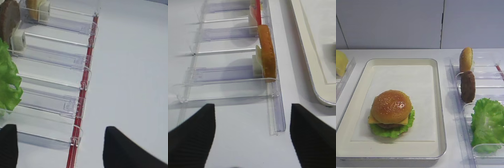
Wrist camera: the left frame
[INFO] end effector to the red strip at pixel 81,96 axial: 22.3 cm.
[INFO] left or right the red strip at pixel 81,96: Right.
